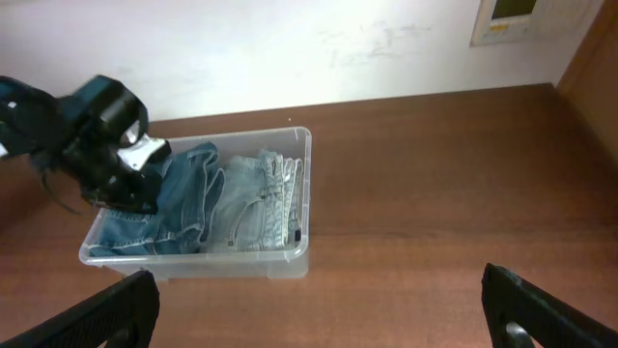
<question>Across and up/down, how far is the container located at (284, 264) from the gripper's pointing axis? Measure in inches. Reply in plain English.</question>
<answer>To center the container located at (284, 264) on the tool axis, the gripper moves 1.5 in to the left and 10.6 in down.</answer>
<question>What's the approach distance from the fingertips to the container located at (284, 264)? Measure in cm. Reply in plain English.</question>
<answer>For the fingertips to be even with the container located at (284, 264), the arm must advance 32.3 cm.</answer>
